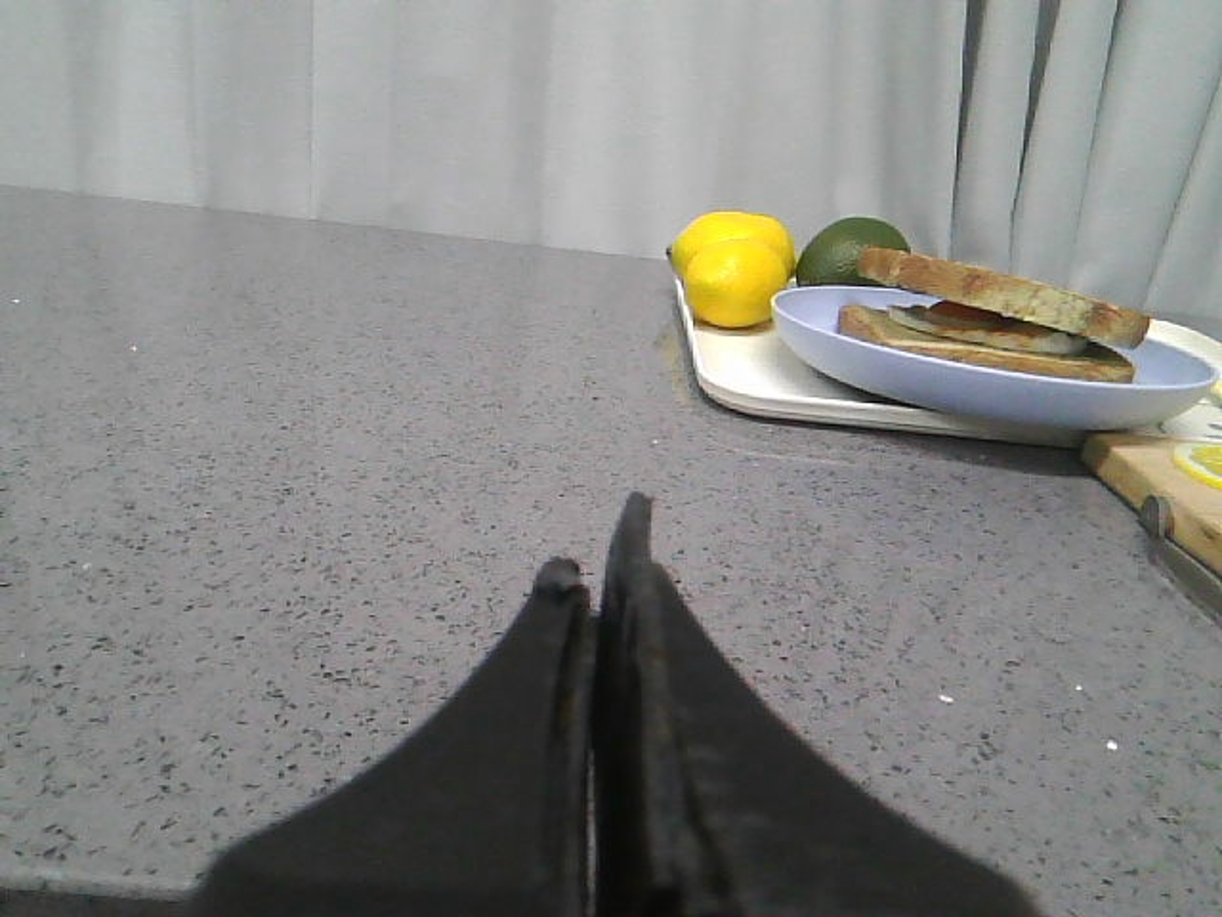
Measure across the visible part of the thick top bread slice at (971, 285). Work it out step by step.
True size ≈ 15.2 cm
Endpoints: (862, 256), (1144, 332)
Apparent size = √((1144 − 862)² + (332 − 256)²) = 292 px
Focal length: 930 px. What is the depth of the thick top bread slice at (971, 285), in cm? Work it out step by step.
Distance from the camera = focal length × true size / apparent size = 930 × 15.2 / 292 = 48.4 cm
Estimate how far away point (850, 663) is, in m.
0.278
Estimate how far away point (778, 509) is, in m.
0.368
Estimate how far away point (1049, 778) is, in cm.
24.2
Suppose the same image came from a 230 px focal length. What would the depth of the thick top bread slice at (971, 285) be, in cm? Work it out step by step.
Distance from the camera = focal length × true size / apparent size = 230 × 15.2 / 292 = 12.0 cm
